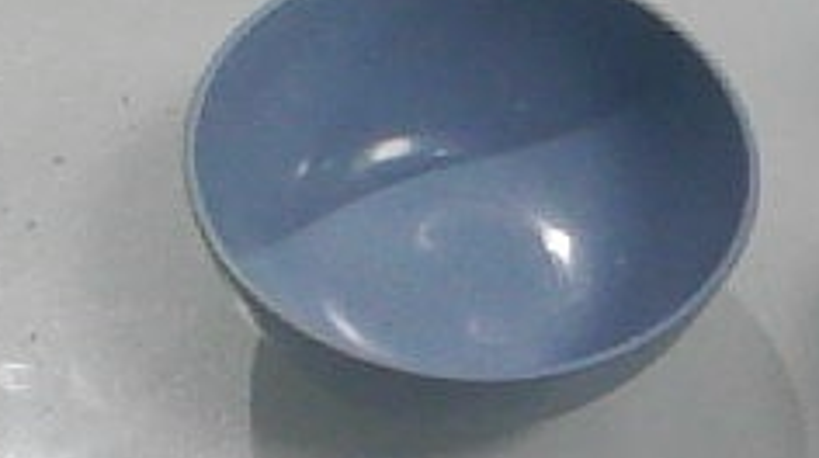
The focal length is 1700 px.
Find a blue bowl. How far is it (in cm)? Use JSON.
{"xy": [473, 171], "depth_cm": 45.8}
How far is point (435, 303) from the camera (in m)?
0.44
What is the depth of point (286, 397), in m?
0.42
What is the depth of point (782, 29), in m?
0.50
